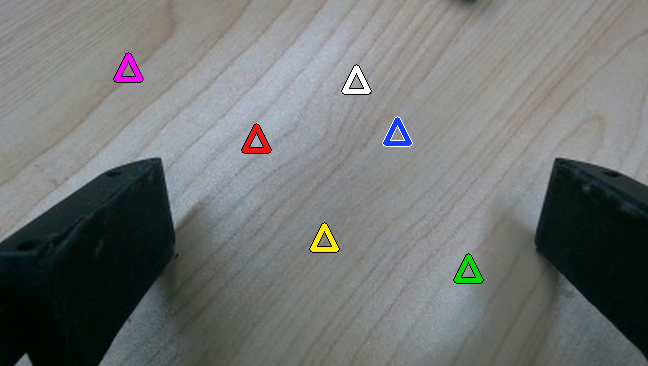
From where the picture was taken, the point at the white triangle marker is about 11.4 cm away.
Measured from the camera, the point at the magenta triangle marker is 11.6 cm away.
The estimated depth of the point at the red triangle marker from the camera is 10.6 cm.
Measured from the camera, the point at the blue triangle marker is 10.7 cm away.
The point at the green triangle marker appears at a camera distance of 9.2 cm.
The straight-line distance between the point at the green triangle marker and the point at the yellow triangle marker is 3.7 cm.
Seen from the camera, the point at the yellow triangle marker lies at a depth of 9.5 cm.
